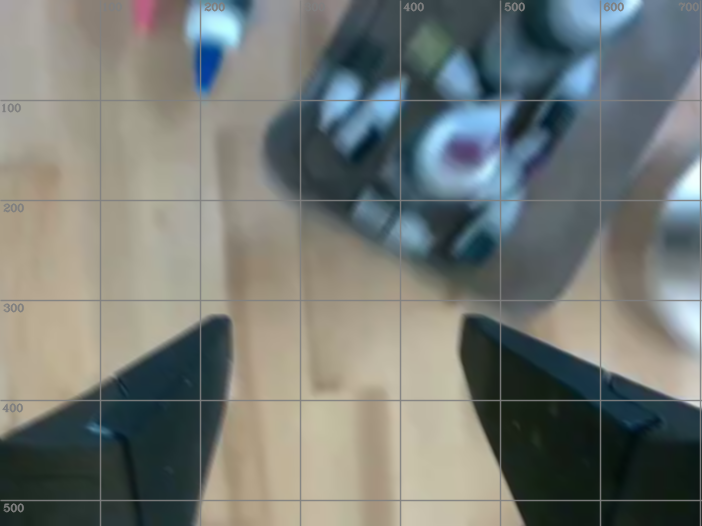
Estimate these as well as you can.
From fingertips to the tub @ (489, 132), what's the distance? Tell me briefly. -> My estimate: 18.5 cm.
